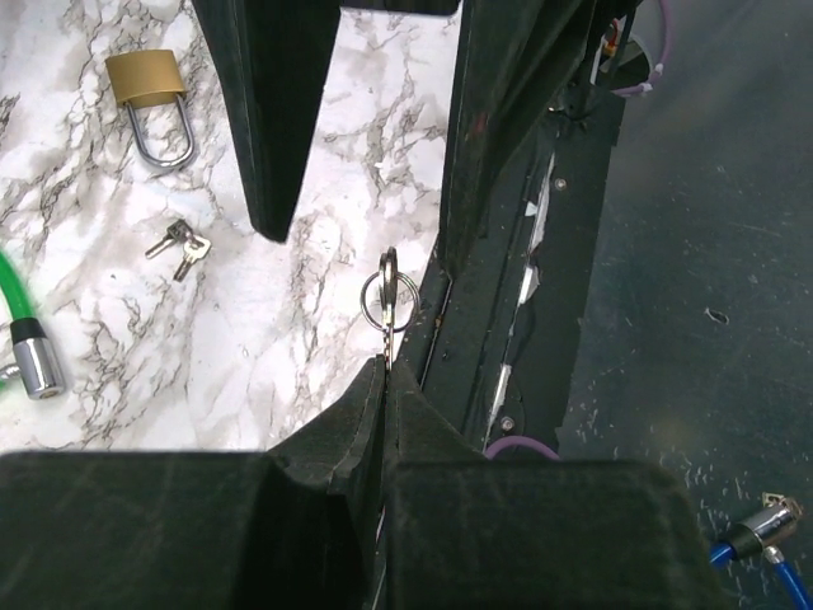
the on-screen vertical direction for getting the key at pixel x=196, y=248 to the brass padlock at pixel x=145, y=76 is up
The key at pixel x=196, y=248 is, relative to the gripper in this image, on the left.
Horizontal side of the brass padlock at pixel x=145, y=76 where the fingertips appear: right
